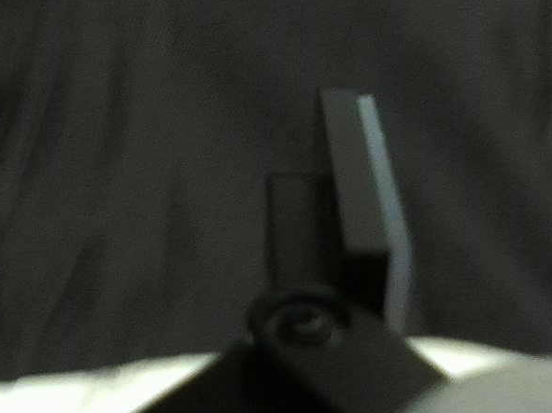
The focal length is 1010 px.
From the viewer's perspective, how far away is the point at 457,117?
26.8 cm

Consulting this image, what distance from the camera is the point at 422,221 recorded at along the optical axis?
0.941 feet

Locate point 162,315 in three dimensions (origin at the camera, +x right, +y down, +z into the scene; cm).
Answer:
(-3.4, 3.3, 30.8)

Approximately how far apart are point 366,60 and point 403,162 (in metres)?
0.03

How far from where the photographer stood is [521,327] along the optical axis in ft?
1.00

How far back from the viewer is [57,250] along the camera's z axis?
0.964ft

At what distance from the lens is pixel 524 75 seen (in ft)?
0.85

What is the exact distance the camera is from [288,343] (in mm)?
100

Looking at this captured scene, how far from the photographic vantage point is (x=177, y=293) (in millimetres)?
303

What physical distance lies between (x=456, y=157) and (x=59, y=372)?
0.468ft

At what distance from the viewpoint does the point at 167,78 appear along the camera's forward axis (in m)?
0.26

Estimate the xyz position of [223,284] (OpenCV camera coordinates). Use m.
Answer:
(-0.016, 0.023, 0.301)

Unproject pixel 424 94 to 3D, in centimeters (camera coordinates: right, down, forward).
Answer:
(3.9, -2.9, 26.5)

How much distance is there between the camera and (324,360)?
9.9 centimetres

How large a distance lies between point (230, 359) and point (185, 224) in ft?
0.61

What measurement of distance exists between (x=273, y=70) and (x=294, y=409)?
173mm
